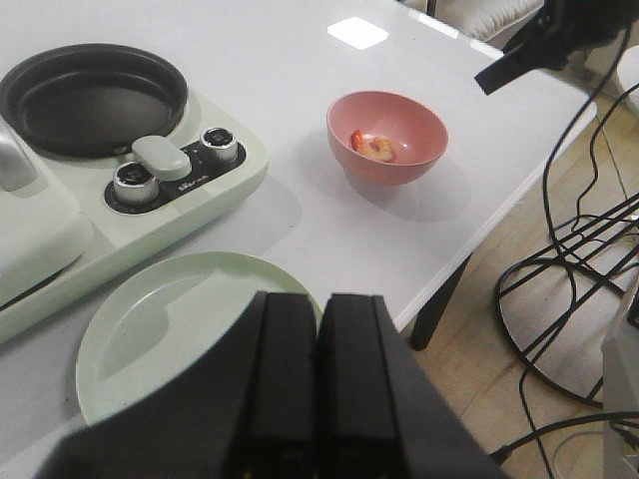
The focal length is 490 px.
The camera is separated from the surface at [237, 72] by 26.5 in.
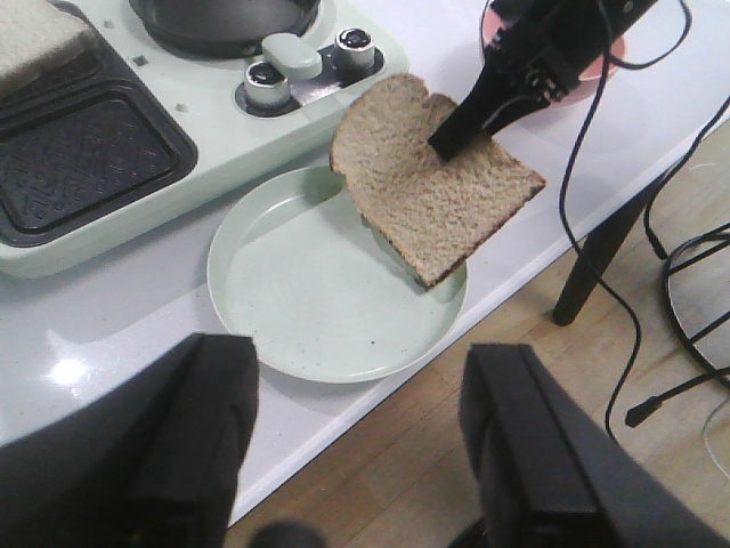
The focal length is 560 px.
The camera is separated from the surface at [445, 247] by 15.2 in.
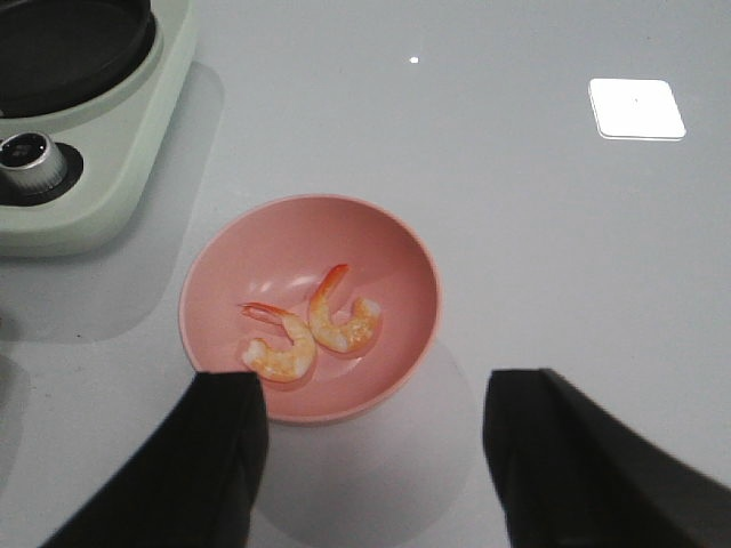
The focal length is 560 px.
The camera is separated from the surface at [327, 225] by 13.6 in.
